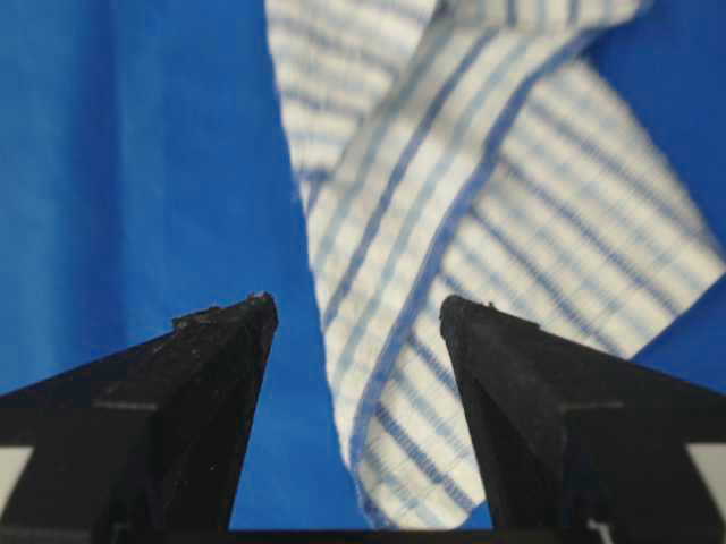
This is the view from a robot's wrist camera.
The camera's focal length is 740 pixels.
Question: Guess how far the towel at x=408, y=431 is from the lens. [cm] Round it. Format: JSON
Answer: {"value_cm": 28}

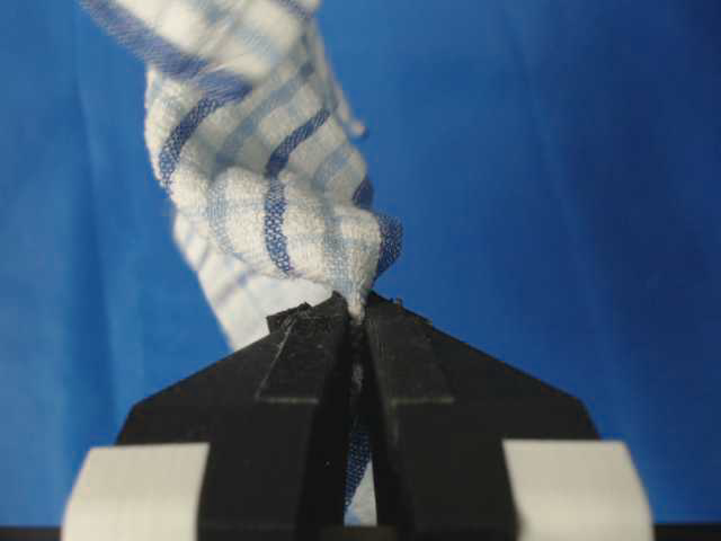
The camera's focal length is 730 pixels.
Question: Guess how far pixel x=512, y=335 is from the lens. [cm] Round it. Format: JSON
Answer: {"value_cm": 42}

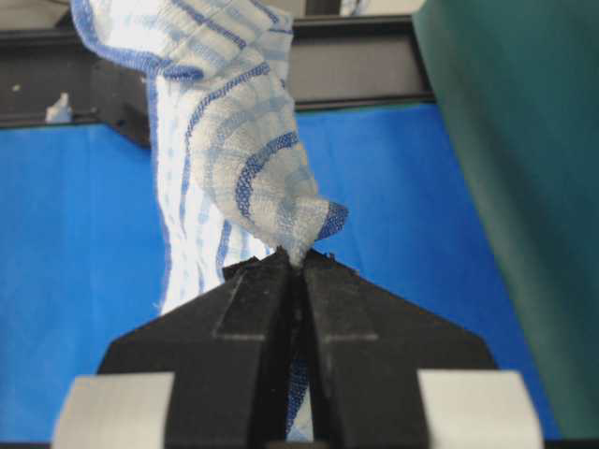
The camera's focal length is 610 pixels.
Question: Guess how far pixel x=43, y=36 is from the lens. [cm] Round it. Format: JSON
Answer: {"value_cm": 63}

